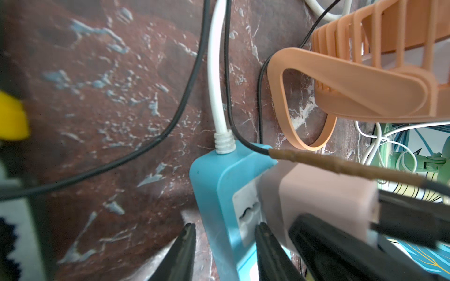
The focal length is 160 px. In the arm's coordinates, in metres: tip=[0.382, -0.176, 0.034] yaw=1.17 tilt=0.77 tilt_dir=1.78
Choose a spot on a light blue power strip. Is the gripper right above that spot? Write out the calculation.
Light blue power strip: at (219, 174)
Going straight down, the gripper lands at: (224, 229)
Gap right in the picture ≈ -0.011 m
Gap up in the picture ≈ 0.036 m
Picture right, in the arm's axes = (cos(yaw), sin(yaw)) = (cos(1.17), sin(1.17)) = (0.390, 0.921)
Picture up, in the arm's axes = (-sin(yaw), cos(yaw)) = (-0.921, 0.390)
Move = gap right * picture right + gap up * picture up = -0.011 * (0.390, 0.921) + 0.036 * (-0.921, 0.390) = (-0.037, 0.004) m
New position = tip + move = (0.382, -0.176) + (-0.037, 0.004) = (0.345, -0.172) m
Distance to move = sqrt((-0.037)^2 + 0.004^2) = 0.037 m
Lined up (within 0.02 m)? 0.037 >= 0.02, so no
